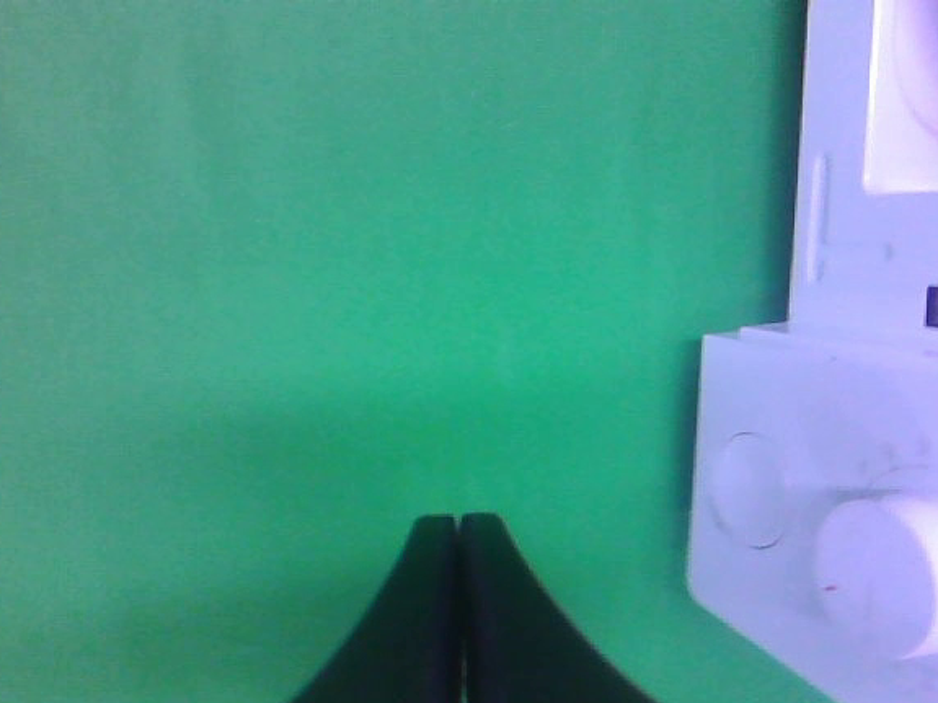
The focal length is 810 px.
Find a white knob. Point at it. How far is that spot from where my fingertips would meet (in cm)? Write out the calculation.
Where the fingertips would meet: pixel (447, 574), depth: about 12.0 cm
White knob: pixel (889, 574), depth: about 18.7 cm
Ahead = object depth - fingertip depth = 18.7 - 12.0 = 6.7 cm
Right of the fingertips: about 10.0 cm
Down from the fingertips: about 1.7 cm
Total distance = sqrt(ahead^2 + right^2 + down^2) = sqrt(6.7^2 + 10.0^2 + 1.7^2) = 12.2 cm
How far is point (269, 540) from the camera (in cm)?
24.6
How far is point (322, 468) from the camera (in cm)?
24.8
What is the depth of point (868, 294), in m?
0.213
